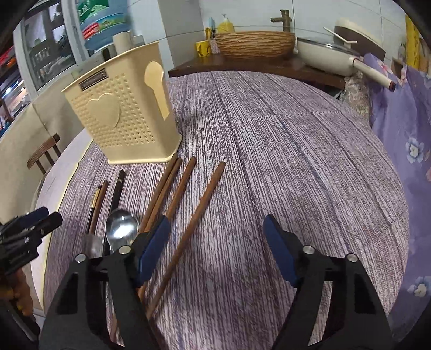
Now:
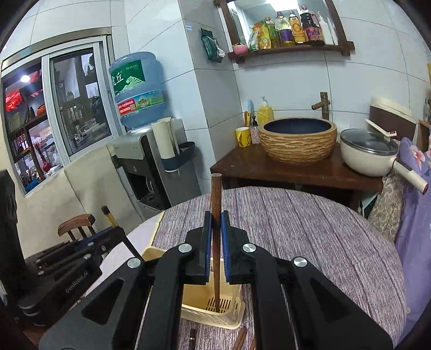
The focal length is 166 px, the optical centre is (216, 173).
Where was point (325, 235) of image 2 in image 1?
[275, 92]
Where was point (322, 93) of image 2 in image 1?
[283, 11]
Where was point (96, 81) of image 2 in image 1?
[62, 24]
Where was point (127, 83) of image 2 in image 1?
[92, 10]
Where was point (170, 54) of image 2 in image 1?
out of view
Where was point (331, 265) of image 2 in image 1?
[283, 108]
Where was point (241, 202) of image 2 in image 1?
[191, 79]
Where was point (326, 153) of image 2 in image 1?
[282, 51]
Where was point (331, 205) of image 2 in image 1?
[283, 78]
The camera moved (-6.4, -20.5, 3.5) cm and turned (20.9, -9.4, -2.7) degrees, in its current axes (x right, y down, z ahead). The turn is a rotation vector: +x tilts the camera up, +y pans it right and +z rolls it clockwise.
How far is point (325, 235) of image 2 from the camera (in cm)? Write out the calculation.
Same point in image 1: (275, 92)
Lens distortion: too large to triangulate
Depth ≈ 31.6 cm
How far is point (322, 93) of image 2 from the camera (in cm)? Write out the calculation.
Same point in image 1: (283, 11)
Lens distortion: too large to triangulate
Depth ≈ 65.5 cm
